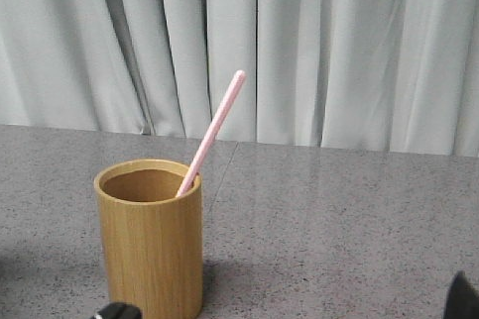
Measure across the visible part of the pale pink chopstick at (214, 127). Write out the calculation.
True size ≈ 10.9 cm
Edge pixels: (180, 196), (242, 71)
Size in the image = √((242 − 180)² + (196 − 71)²) = 140 px
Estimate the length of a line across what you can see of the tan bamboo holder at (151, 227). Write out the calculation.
True size ≈ 7.7 cm
Edge pixels: (103, 249), (201, 246)
Size in the image = √((201 − 103)² + (249 − 246)²) = 98 px
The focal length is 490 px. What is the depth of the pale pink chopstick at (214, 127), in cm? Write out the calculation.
Distance = focal length × true size ÷ size in the image = 490 × 10.9 ÷ 140 = 38.1 cm
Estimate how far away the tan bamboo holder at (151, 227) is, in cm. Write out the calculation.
Distance = focal length × true size ÷ size in the image = 490 × 7.7 ÷ 98 = 38.5 cm
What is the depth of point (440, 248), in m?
0.563
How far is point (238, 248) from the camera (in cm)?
54.2
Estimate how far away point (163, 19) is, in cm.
73.8
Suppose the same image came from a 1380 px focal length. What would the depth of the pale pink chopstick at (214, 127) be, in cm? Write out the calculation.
Distance = focal length × true size ÷ size in the image = 1380 × 10.9 ÷ 140 = 107.4 cm
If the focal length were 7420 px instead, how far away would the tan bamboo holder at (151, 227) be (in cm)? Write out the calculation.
Distance = focal length × true size ÷ size in the image = 7420 × 7.7 ÷ 98 = 583.0 cm
